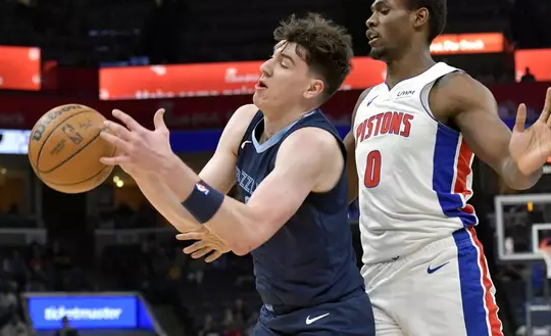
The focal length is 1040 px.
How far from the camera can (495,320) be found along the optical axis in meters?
4.08

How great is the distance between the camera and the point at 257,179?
377cm

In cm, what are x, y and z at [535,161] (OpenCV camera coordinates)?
(93, -2, 369)

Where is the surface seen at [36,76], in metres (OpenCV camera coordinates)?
(-4.31, -1.65, 18.74)

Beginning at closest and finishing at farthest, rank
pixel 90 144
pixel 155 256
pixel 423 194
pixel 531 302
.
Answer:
pixel 90 144 < pixel 423 194 < pixel 531 302 < pixel 155 256

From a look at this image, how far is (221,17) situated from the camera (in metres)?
21.5

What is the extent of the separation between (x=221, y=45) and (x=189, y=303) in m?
5.19

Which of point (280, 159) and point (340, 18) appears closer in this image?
point (280, 159)

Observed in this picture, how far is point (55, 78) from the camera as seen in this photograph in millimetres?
19141

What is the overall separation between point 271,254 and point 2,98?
49.2 feet

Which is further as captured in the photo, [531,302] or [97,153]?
[531,302]

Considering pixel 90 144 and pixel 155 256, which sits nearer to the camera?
pixel 90 144

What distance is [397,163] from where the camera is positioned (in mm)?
4173

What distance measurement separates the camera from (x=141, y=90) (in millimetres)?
18851

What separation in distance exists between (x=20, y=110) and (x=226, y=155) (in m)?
14.6

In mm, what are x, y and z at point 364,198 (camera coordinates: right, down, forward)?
(371, 127, 4304)

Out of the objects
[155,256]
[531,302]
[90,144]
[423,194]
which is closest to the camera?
[90,144]

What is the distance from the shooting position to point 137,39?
20.8 metres

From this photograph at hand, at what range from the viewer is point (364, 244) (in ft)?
14.1

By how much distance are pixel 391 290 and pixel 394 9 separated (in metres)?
1.21

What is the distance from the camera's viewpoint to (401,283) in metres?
4.10

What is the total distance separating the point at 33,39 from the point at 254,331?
17.3m

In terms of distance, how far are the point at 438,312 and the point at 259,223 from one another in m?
1.05
